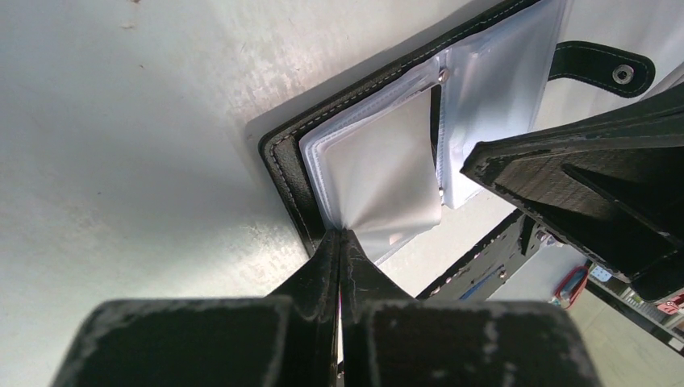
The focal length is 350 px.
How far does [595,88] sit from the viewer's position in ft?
0.835

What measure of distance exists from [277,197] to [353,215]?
34 millimetres

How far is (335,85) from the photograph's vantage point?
11.8cm

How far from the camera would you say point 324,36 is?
0.349ft

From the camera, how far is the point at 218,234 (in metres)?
0.124

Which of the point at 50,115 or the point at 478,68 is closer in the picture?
the point at 50,115

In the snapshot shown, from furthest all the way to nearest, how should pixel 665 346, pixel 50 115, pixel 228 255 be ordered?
pixel 665 346 > pixel 228 255 > pixel 50 115

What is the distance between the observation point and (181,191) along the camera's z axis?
10.6 centimetres

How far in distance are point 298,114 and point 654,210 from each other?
0.144 m

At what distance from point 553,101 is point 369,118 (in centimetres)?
16.5

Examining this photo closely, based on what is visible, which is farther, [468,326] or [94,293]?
[94,293]

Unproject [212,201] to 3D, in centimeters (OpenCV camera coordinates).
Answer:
(-4.4, 0.2, 11.5)

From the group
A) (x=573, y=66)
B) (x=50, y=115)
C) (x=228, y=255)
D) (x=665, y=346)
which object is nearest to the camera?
(x=50, y=115)

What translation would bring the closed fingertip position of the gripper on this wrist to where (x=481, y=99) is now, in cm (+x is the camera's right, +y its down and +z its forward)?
(6.4, -6.1, 0.7)

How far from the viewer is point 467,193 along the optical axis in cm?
19.6

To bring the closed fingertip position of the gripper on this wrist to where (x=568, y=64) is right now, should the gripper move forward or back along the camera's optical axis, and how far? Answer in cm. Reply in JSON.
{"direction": "forward", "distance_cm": 4.1}

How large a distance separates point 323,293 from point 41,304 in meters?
0.086

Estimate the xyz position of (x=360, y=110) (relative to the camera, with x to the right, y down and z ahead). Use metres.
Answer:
(0.006, -0.030, 0.124)

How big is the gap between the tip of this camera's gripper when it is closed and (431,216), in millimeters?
56

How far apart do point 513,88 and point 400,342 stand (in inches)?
6.65

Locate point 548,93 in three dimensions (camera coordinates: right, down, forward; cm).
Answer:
(12.8, -6.4, 21.5)

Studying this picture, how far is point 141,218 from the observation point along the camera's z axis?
10.3 centimetres

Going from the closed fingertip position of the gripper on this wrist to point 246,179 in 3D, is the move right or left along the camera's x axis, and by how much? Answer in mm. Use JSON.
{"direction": "left", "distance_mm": 32}

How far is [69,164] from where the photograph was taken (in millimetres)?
85

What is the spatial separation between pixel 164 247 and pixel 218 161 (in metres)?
0.035

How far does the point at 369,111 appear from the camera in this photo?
12.6 centimetres
